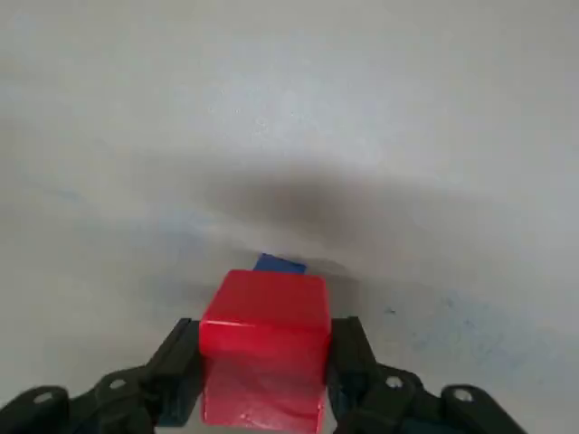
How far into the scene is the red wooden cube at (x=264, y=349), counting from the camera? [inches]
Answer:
4.7 inches
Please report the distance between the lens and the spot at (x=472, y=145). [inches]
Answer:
8.4 inches
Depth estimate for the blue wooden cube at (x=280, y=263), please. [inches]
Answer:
8.8 inches
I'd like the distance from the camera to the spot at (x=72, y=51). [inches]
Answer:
8.5 inches
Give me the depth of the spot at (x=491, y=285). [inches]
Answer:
9.0 inches
